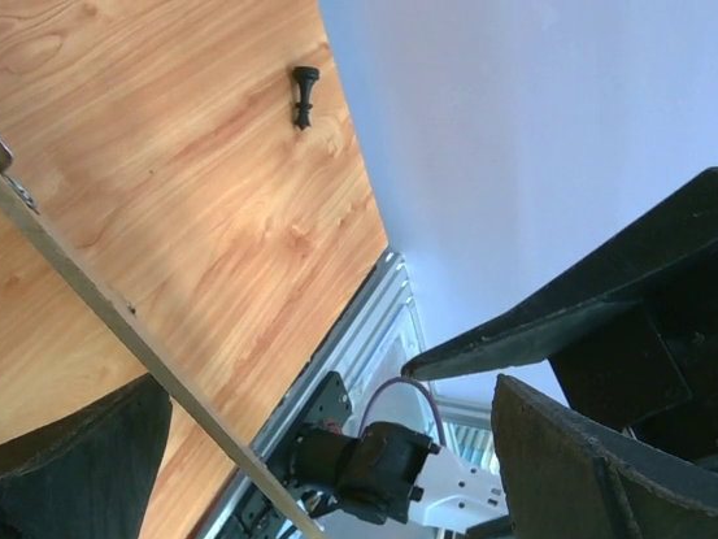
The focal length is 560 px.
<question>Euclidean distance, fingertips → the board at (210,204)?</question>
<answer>I'd put it at 35.2 centimeters.</answer>
